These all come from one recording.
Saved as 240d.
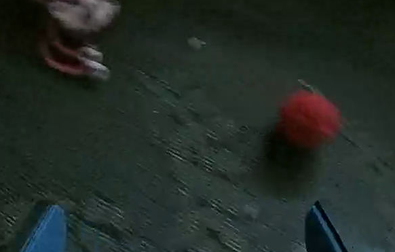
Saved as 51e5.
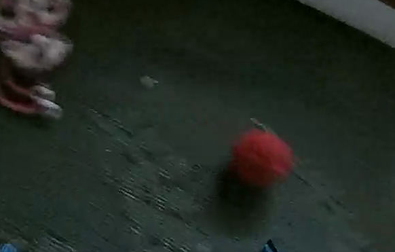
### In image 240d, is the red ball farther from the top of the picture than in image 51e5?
no

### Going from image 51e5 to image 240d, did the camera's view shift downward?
yes

